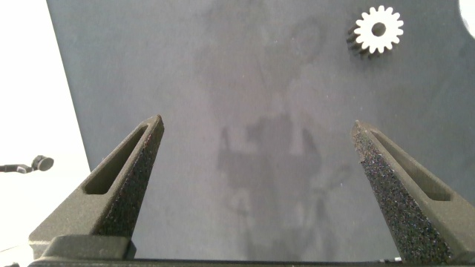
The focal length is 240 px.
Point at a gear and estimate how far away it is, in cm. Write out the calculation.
Position in the image: (375, 33)
Edges: (360, 19), (392, 44)
Size in pixels = √((392 − 360)² + (44 − 19)²) = 41 px
True size ≈ 4.4 cm
Depth = focal length × true size / size in pixels = 240 × 4.4 / 41 = 25.8 cm
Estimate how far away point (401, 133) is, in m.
0.299
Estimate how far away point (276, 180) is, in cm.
32.5
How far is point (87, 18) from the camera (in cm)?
33.7
